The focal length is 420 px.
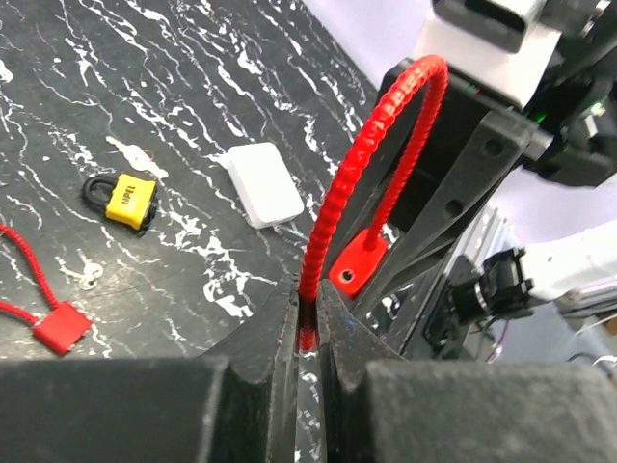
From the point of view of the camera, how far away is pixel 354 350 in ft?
0.26

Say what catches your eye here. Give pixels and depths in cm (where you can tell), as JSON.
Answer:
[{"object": "ribbed red cable", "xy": [365, 145]}, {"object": "white box", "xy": [264, 183], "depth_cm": 51.8}, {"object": "yellow padlock", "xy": [130, 200], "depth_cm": 41.1}]

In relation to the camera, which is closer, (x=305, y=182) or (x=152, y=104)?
(x=152, y=104)

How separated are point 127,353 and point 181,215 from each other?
156 millimetres

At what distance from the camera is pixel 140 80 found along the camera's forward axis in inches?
19.89

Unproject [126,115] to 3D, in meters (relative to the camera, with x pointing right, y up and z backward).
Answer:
(-0.207, 0.132, -0.476)

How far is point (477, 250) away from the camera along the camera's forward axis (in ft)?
2.50

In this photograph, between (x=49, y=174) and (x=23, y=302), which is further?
(x=49, y=174)

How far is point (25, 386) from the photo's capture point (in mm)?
32

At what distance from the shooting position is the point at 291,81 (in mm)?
661

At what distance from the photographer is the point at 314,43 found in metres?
0.74

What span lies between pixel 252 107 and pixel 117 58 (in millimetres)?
178

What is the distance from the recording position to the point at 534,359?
0.73 meters

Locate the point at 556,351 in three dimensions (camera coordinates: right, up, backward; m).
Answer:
(0.472, -0.228, -0.778)

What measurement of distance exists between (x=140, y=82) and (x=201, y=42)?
13.0 centimetres

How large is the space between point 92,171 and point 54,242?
8.6 cm

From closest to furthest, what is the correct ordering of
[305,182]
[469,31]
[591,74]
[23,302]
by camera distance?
[469,31] < [591,74] < [23,302] < [305,182]

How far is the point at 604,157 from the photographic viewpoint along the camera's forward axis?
272mm
